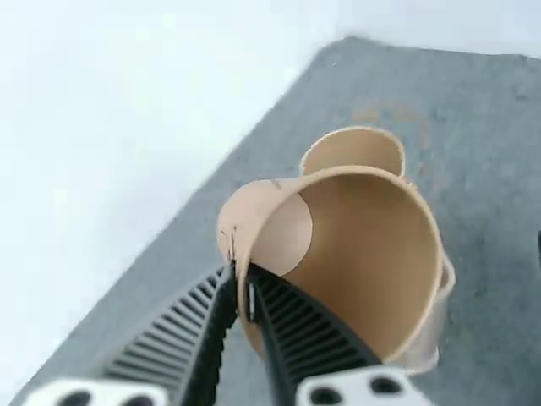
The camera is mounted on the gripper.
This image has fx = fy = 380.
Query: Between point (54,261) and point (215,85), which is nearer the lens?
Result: point (54,261)
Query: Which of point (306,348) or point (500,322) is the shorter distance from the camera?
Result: point (306,348)
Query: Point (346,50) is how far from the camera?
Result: 65.8 cm
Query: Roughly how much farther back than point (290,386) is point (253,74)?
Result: 50.9 cm
